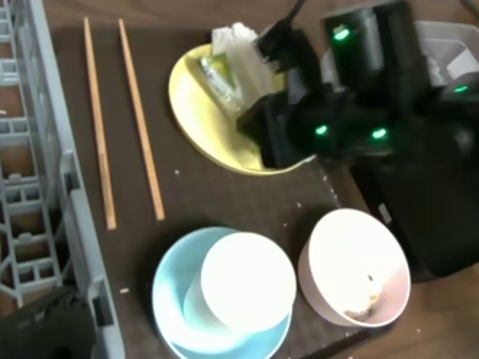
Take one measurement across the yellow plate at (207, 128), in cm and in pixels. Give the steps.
Real size ≈ 15.8 cm
Edge pixels: (177, 64), (263, 174)
Size in pixels = √((263 - 177)² + (174 - 64)²) = 140 px
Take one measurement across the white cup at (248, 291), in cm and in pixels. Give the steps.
Real size ≈ 7.3 cm
Edge pixels: (202, 268), (288, 312)
Size in pixels = √((288 - 202)² + (312 - 268)²) = 97 px
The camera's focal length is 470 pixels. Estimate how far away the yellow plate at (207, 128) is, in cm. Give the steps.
Depth = focal length × real size / size in pixels = 470 × 15.8 / 140 = 53.0 cm
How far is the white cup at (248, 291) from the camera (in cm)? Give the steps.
Depth = focal length × real size / size in pixels = 470 × 7.3 / 97 = 35.4 cm
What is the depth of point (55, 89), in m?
0.352
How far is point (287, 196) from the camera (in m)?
0.525
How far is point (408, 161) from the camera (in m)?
0.352
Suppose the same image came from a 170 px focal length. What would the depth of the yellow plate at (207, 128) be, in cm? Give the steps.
Depth = focal length × real size / size in pixels = 170 × 15.8 / 140 = 19.2 cm
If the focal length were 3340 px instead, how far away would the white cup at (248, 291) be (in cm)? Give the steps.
Depth = focal length × real size / size in pixels = 3340 × 7.3 / 97 = 251.4 cm
